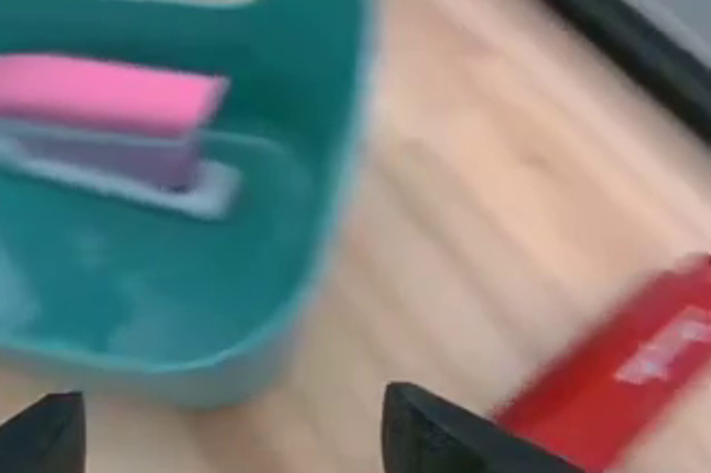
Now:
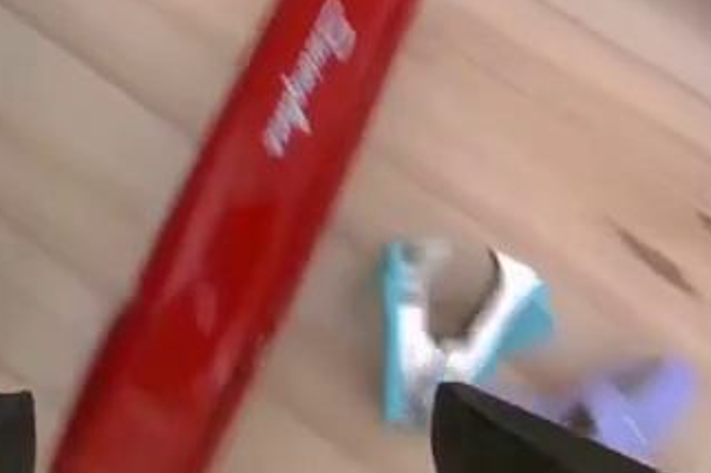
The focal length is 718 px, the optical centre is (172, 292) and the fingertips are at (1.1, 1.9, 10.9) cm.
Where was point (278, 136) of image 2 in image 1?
[630, 373]
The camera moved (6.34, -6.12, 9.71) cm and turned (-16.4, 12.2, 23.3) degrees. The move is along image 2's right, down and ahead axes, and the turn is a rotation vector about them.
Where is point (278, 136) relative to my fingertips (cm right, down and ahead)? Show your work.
Same point in image 1: (630, 373)
Lens distortion: small
Corrected for the turn = (630, 373) rotated by (16.4, -12.2, -23.3) degrees = (410, 25)
Parallax in x = 410 - 278 = 132 px
Pixels from centre = 410 - 172 = 238 px
Depth = (focal length · move right - pixels from centre · move ahead) / parallax = (718 · 6.34 - 238 · 9.71) / 132 = (4552.12 - 2310.98) / 132 = 2241.14 / 132 = 17.0 cm
Right of the camera = (x - centre x) · depth / focal length = (278 - 172) · 17.0 / 718 = 2.5 cm
Down from the camera = (y - centre y) · depth / focal length = (136 - 292) · 17.0 / 718 = -3.7 cm
Offset = (right, down, depth) - fingertips = (2.5, -3.7, 17.0) - (1.1, 1.9, 10.9) = (1.4, -5.6, 6.1) cm
Would the fingertips close on that exact spot? no
